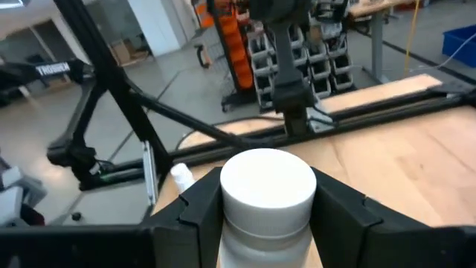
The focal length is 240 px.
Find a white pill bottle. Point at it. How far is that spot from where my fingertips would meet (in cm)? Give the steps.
Where the fingertips would meet: pixel (262, 176), depth: about 10.9 cm
White pill bottle: pixel (266, 177), depth: about 8.8 cm
Ahead = object depth - fingertip depth = 8.8 - 10.9 = -2.1 cm
Right of the fingertips: about -0.1 cm
Down from the fingertips: about -0.3 cm
Straight-line distance = sqrt(ahead^2 + right^2 + down^2) = sqrt((-2.1)^2 + (-0.1)^2 + (-0.3)^2) = 2.1 cm
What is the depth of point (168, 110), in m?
0.549
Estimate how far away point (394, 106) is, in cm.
56.3
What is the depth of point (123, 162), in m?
0.709
